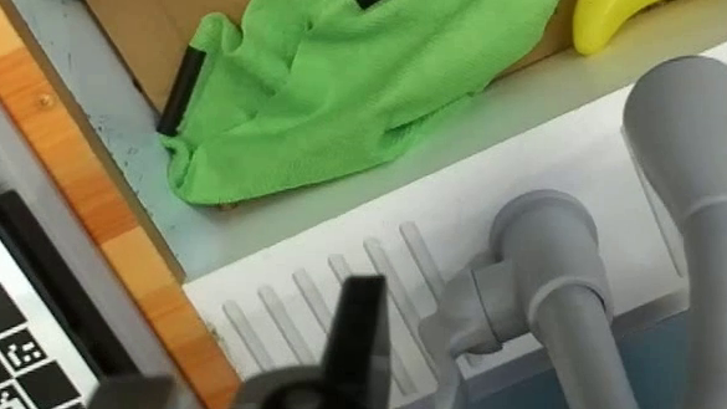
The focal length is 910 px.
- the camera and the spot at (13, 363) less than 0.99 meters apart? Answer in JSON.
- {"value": true}
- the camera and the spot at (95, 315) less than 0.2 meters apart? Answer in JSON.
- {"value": false}
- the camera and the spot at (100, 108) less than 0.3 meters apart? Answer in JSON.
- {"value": false}
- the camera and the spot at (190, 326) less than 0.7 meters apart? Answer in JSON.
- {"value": true}
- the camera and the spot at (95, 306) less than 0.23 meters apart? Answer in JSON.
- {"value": false}
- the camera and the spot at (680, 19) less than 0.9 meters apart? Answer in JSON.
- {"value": true}
